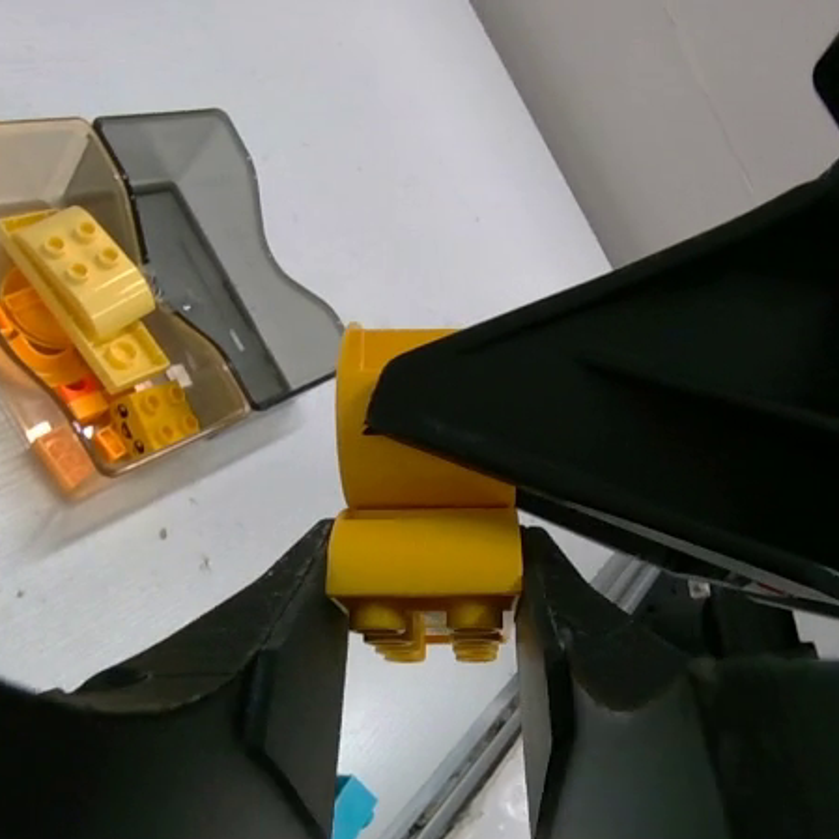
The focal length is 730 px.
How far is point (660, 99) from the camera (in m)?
0.710
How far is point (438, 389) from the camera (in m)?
0.121
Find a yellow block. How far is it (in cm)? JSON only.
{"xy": [385, 475], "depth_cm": 12.9}
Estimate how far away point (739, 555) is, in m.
0.109
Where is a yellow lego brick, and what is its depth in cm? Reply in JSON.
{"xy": [152, 419], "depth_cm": 35.9}
